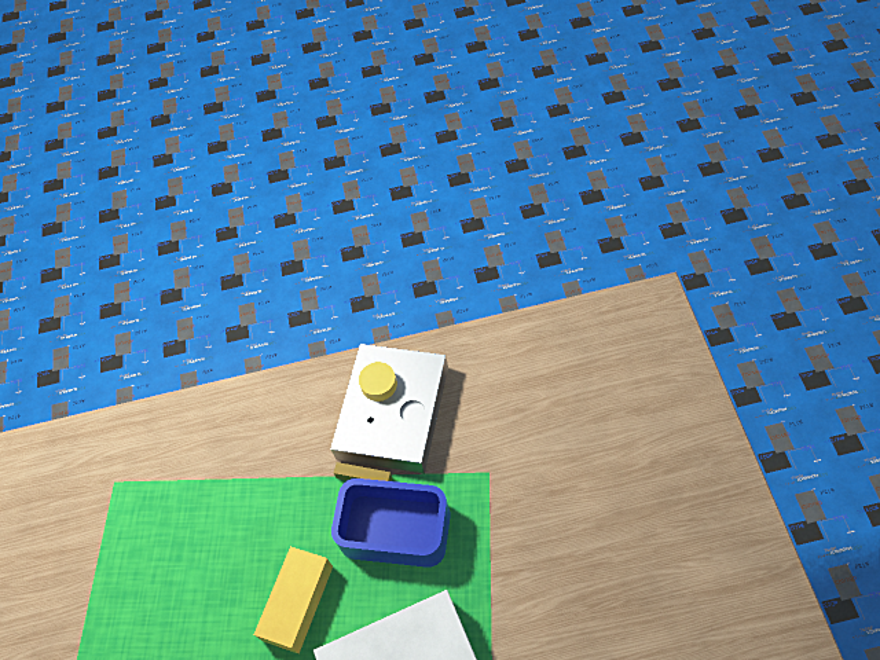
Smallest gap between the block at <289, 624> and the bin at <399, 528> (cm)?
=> 1.8 cm
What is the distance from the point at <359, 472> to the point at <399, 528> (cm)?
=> 8.5 cm
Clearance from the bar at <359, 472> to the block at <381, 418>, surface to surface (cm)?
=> 1.0 cm
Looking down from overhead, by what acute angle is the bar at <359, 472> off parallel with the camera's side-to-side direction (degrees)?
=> 13°
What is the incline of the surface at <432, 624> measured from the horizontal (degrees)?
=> 0°
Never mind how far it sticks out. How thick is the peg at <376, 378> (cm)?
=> 4.6 cm
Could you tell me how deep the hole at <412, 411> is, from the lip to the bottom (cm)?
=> 0.6 cm
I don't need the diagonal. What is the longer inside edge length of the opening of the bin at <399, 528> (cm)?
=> 11.2 cm
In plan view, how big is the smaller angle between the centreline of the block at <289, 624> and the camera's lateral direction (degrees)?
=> 71°
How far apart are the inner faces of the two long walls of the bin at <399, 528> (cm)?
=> 6.7 cm
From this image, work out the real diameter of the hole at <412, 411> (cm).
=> 3.1 cm
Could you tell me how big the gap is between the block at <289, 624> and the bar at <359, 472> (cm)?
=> 10.3 cm
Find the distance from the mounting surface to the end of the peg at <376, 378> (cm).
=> 1.8 cm
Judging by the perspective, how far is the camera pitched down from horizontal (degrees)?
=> 59°
